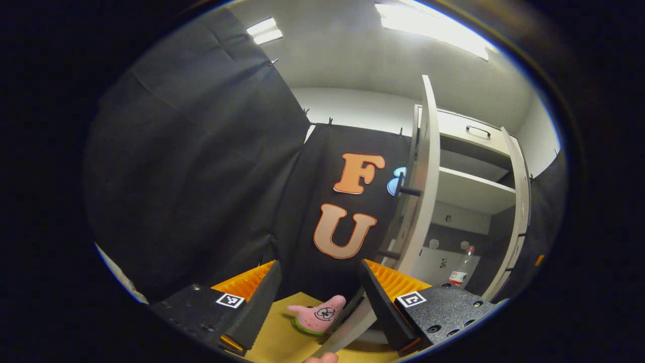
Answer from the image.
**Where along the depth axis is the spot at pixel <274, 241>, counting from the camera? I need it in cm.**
85.1

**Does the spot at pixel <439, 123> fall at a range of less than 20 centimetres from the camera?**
Nope.

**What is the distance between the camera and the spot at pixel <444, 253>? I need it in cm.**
46.1

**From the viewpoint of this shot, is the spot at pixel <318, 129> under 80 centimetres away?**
Nope.

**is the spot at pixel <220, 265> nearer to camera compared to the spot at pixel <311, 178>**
Yep.

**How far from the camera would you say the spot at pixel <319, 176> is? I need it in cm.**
97.5

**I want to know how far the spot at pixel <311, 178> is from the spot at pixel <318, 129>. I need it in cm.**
44.6

